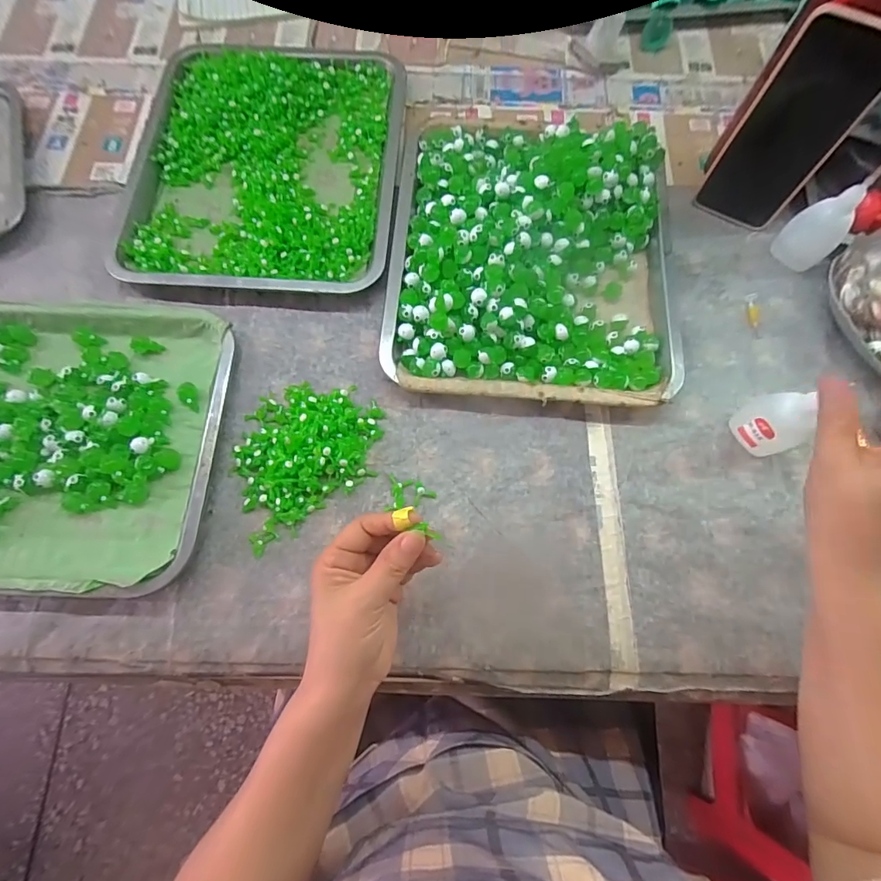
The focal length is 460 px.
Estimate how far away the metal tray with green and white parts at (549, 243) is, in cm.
41.5
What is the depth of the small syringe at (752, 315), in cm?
42.7
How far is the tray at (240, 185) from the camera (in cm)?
45.9
